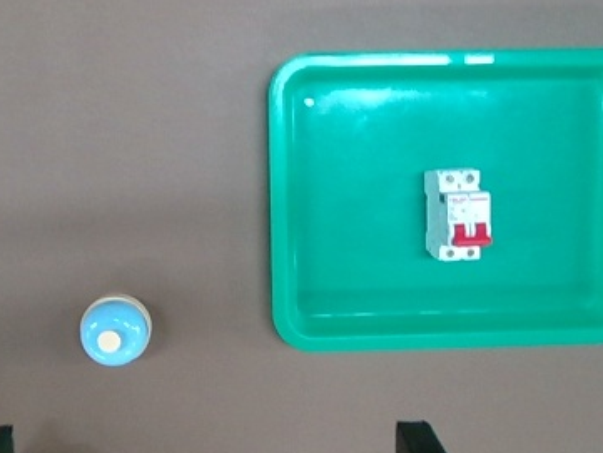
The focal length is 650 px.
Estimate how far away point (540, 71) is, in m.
0.571
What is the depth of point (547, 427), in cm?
62.2
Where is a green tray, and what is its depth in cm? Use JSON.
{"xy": [550, 122], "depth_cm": 58.7}
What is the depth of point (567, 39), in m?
0.579
